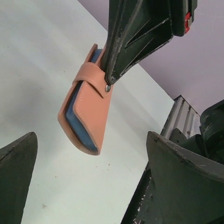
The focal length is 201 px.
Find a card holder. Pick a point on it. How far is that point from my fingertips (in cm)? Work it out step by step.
Where the fingertips would meet: pixel (91, 136), depth ≈ 14.9 cm
Card holder: pixel (93, 100), depth ≈ 18.7 cm
Ahead = object depth - fingertip depth = 18.7 - 14.9 = 3.8 cm
Right of the fingertips ≈ 0.1 cm
Down from the fingertips ≈ -2.9 cm
Distance = √(ahead² + right² + down²) = √(3.8² + 0.1² + (-2.9)²) = 4.8 cm
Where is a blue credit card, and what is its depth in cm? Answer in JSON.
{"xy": [81, 127], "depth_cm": 17.9}
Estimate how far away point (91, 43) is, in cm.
50.2
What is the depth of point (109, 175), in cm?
28.8
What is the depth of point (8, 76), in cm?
28.4
